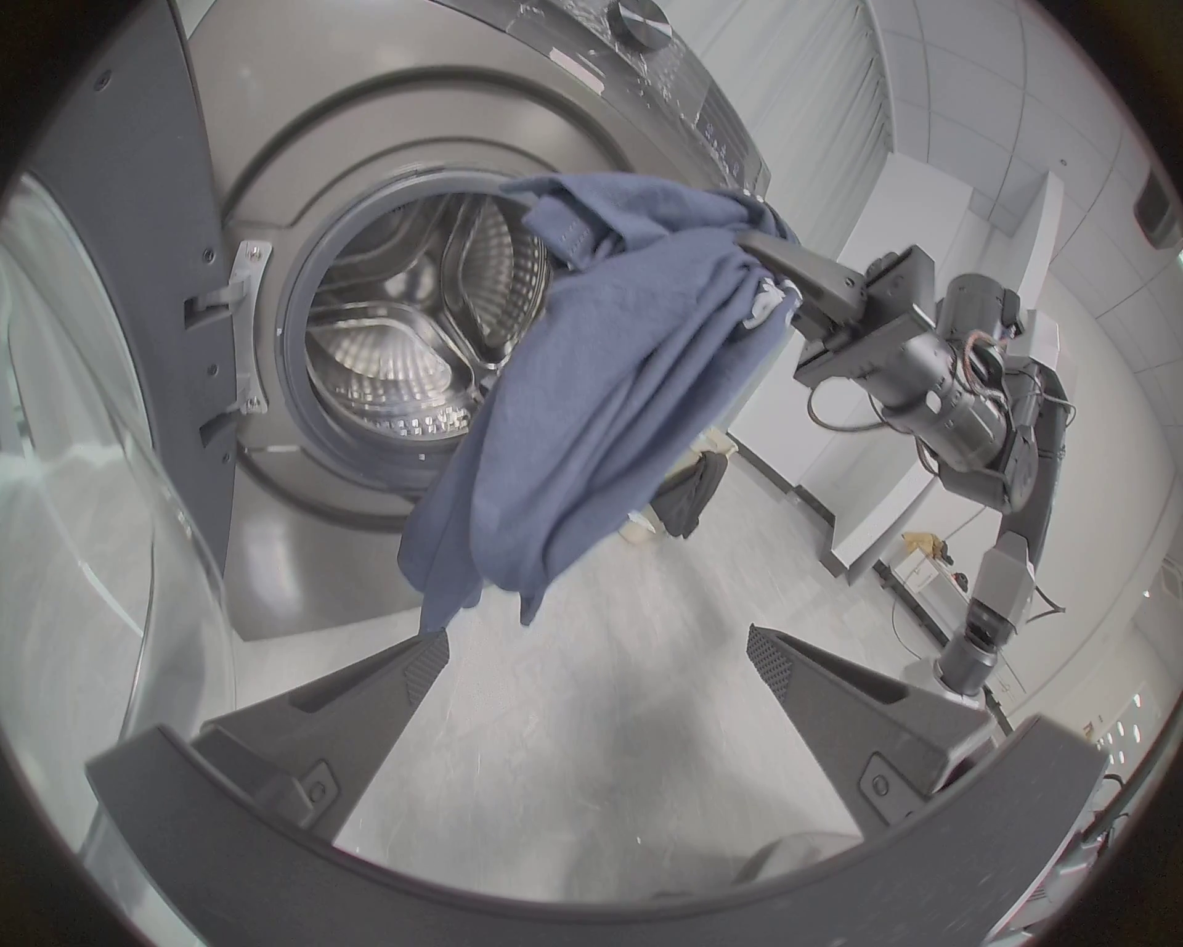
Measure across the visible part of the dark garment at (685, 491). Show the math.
Physical span: about 21.7 cm
Opposite edges: (665, 529), (706, 453)
Apparent span = sqrt((706 - 665)^2 + (529 - 453)^2) = 86 px
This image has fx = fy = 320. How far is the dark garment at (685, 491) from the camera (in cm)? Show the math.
Depth = focal length * physical span / apparent span = 320 * 21.7 / 86 = 80.7 cm
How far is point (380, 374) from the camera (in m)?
0.475
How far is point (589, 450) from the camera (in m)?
0.146
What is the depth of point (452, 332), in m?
0.514
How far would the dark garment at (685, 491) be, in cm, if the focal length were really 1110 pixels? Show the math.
Depth = focal length * physical span / apparent span = 1110 * 21.7 / 86 = 280.1 cm
